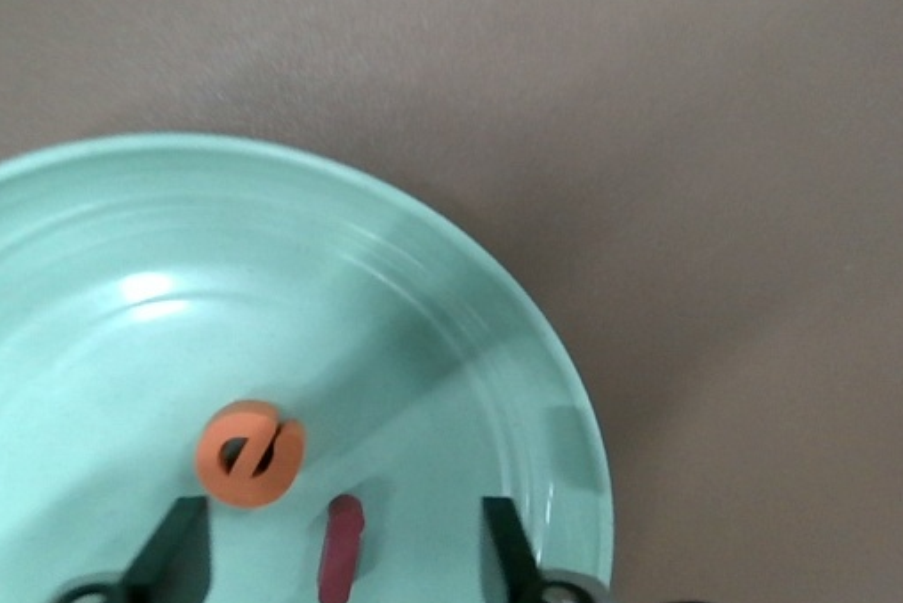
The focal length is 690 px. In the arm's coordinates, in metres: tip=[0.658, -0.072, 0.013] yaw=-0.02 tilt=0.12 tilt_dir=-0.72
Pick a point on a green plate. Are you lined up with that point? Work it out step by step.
Green plate: pixel (32, 344)
Where the gripper would land: (343, 512)
Gap right in the image ≈ -0.072 m
Gap up in the image ≈ 0.046 m
Image right, in the arm's axes = (cos(yaw), sin(yaw)) = (cos(-0.02), sin(-0.02)) = (1.000, -0.020)
Image up, in the arm's axes = (-sin(yaw), cos(yaw)) = (0.020, 1.000)
Move = gap right · image right + gap up · image up = -0.072 · (1.000, -0.020) + 0.046 · (0.020, 1.000) = (-0.071, 0.047) m
Goal = tip + move = (0.658, -0.072) + (-0.071, 0.047) = (0.587, -0.025) m
Distance to move = √((-0.071)² + 0.047²) = 0.085 m
Lined up (within 0.02 m)? 0.085 ≥ 0.02, so no
